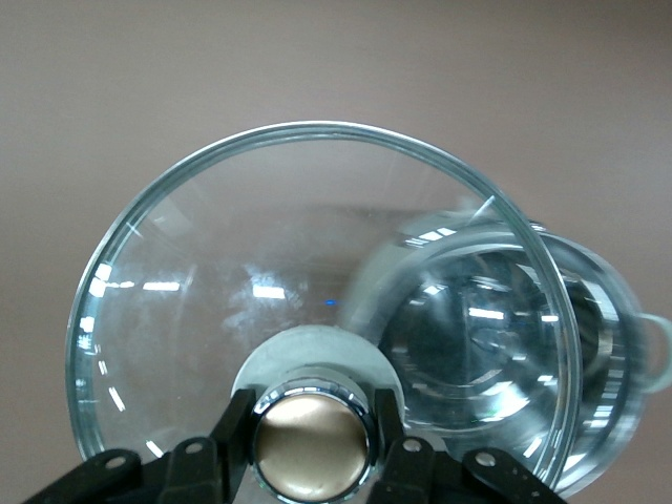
**Question:** Need depth of the surface at x=314, y=248 from the camera.
**Answer:** 16.0 in

**Question:** Can you tell how far the surface at x=359, y=298 is from the camera?
**Answer:** 9.5 in

**Question:** How far back from the lens is the surface at x=416, y=82?
**Answer:** 16.3 in

